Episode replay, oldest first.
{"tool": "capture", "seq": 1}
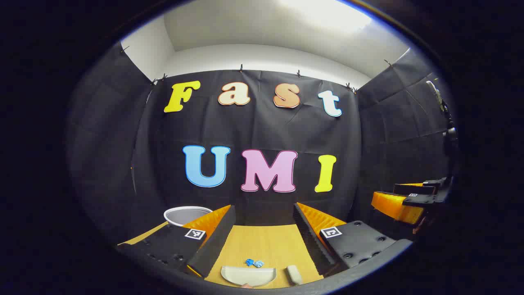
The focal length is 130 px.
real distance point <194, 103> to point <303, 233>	103cm
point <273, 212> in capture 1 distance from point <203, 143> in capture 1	70cm
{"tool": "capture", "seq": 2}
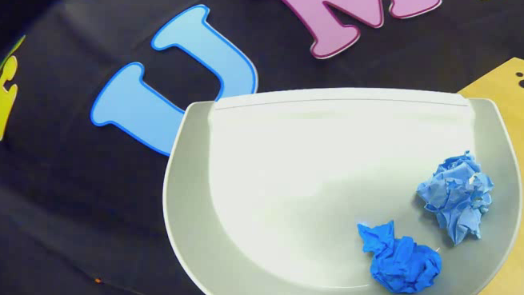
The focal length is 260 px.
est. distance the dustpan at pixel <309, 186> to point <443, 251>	8cm
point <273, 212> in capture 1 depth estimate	77cm
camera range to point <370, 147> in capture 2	13cm
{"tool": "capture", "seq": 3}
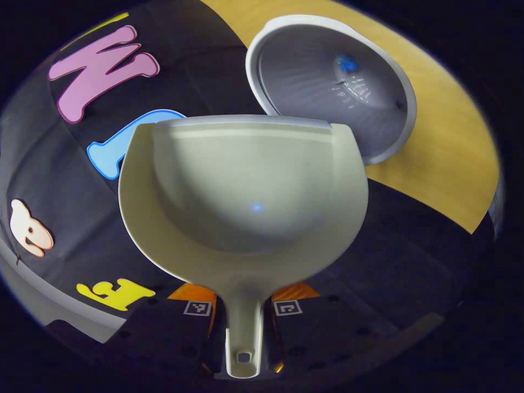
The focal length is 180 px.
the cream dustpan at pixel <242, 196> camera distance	13cm
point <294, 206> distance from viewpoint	14cm
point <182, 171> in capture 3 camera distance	13cm
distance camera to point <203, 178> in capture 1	76cm
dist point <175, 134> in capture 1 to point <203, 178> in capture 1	42cm
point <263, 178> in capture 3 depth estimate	13cm
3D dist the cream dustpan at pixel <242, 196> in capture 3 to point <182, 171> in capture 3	5cm
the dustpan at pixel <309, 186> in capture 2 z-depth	13cm
